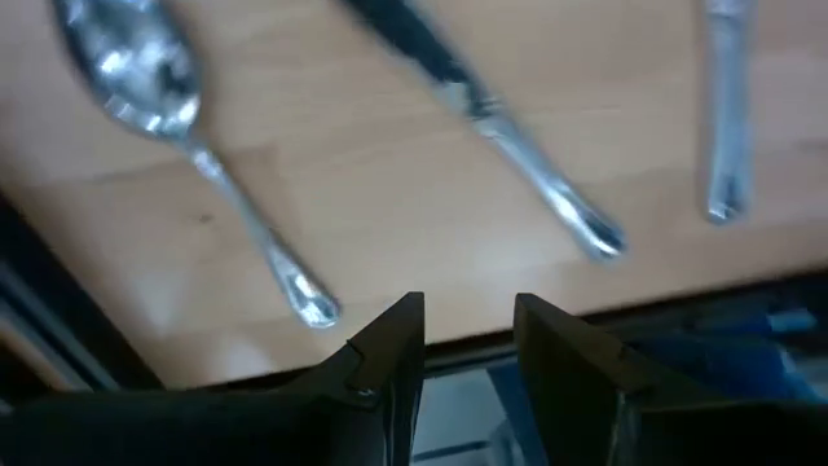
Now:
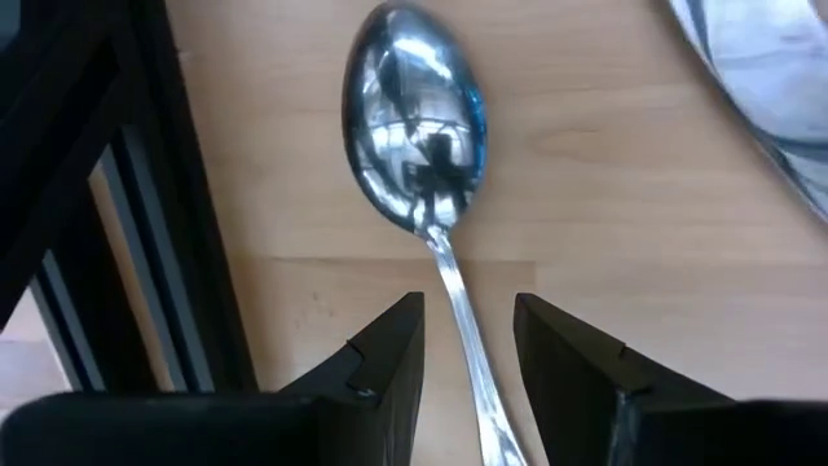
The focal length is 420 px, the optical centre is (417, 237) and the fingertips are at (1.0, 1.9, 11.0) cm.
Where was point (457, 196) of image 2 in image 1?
[188, 105]
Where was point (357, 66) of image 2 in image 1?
[63, 1]
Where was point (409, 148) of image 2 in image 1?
[139, 68]
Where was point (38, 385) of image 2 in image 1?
out of view
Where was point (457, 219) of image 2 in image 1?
[192, 122]
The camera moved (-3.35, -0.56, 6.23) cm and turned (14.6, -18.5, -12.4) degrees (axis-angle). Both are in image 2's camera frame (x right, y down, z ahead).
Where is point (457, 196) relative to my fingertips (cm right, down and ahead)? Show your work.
In image 1: (188, 105)
Lens distortion: small
Without the rotation = (188, 105) rotated by (-14.6, 18.5, 12.4) degrees = (366, 198)
Parallax in x = 366 - 457 = -91 px
Pixels from centre = 366 - 417 = -51 px
Depth = (focal length · move right - pixels from centre · move ahead) / parallax = (420 · (-3.35) - (-51) · 6.23) / (-91) = (-1407 - (-317.73)) / (-91) = -1089.27 / (-91) = 12.0 cm
Right of the camera = (x - centre x) · depth / focal length = (457 - 417) · 12.0 / 420 = 1.1 cm
Down from the camera = (y - centre y) · depth / focal length = (196 - 237) · 12.0 / 420 = -1.2 cm
From the fingertips = (right, down, depth) - fingertips = (1.1, -1.2, 12.0) - (1.0, 1.9, 11.0) = (0.1, -3.1, 1.0) cm
Would the fingertips close on that exact spot? no
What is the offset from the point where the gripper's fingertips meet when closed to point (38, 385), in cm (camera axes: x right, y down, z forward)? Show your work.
In image 1: out of view, so can't triangulate
Depth by eye ≈ 21.0 cm
Right of the camera ≈ -19.2 cm
Down from the camera ≈ 7.5 cm
From the fingertips = (right, down, depth) - fingertips = (-19.2, 7.5, 21.0) - (1.0, 1.9, 11.0) = (-20.2, 5.6, 10.0) cm
Would the fingertips close on that exact spot? no
